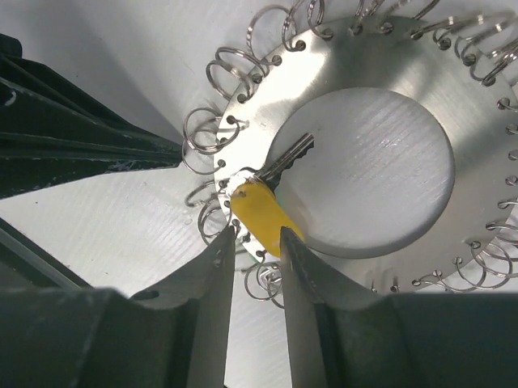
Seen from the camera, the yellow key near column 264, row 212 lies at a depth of 162 mm.
